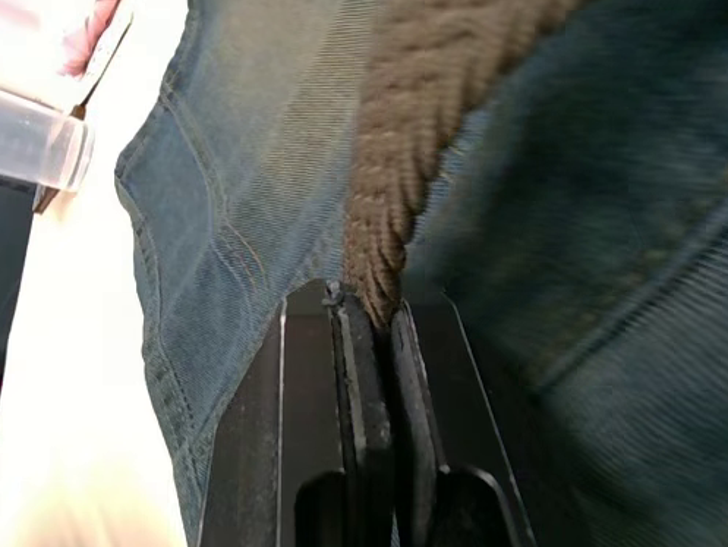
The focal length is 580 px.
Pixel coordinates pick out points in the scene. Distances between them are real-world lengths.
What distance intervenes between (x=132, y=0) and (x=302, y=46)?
0.423 metres

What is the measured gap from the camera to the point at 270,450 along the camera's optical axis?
5.8cm

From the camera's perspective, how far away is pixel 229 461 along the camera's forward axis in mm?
61

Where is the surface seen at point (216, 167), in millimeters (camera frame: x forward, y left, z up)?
(244, 64, 46)

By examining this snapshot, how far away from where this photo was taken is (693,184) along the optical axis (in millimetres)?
79

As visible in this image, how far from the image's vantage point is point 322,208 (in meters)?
0.159

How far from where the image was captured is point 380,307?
0.079 m

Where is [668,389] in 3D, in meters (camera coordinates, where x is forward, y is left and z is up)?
(0.075, -0.039, -0.015)

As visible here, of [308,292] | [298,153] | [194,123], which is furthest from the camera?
[194,123]

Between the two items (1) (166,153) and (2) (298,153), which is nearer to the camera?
(2) (298,153)

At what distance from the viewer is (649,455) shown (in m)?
0.077

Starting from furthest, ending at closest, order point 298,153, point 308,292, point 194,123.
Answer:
point 194,123 > point 298,153 > point 308,292

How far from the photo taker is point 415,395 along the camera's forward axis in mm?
64

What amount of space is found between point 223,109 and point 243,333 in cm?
11.9

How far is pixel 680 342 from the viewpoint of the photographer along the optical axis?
0.248 ft

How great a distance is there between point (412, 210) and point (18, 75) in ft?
2.542

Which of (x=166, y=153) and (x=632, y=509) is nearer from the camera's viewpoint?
(x=632, y=509)

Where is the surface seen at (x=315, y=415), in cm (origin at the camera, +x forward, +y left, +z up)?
(6.1, 0.5, -1.5)

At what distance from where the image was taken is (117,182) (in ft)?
1.207

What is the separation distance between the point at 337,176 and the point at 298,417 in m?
0.107

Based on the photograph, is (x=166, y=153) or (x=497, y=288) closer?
(x=497, y=288)

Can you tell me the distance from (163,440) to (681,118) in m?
0.211

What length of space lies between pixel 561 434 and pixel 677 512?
17mm
